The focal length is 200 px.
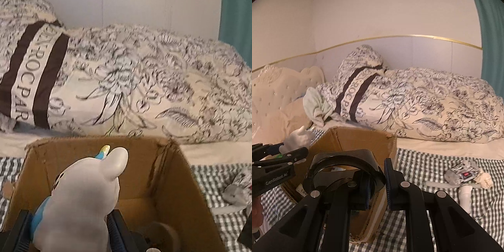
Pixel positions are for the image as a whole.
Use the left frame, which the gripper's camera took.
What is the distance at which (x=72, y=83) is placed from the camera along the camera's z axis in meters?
0.466

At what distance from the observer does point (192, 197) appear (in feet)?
0.837

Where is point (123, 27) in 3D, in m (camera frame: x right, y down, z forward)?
(0.014, -0.382, 0.734)

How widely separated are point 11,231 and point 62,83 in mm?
422

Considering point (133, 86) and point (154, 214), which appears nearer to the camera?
point (154, 214)

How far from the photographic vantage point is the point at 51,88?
0.451 metres

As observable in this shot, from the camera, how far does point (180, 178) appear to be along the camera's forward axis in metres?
0.292

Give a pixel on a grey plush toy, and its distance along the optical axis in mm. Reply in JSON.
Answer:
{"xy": [86, 211], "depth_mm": 91}

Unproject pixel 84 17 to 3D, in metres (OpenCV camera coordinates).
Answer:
(-0.190, -0.634, 1.056)

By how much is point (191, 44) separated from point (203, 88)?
273mm

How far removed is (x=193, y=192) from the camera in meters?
0.252

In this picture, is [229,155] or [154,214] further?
[229,155]

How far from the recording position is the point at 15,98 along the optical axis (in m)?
0.429

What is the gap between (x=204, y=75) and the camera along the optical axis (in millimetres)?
701

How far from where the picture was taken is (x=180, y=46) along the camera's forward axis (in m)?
0.740

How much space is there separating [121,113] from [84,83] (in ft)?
0.363

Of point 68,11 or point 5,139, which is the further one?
point 68,11

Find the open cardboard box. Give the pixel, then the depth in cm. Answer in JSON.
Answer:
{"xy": [193, 198], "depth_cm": 25.1}

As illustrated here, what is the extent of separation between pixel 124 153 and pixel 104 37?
677 mm
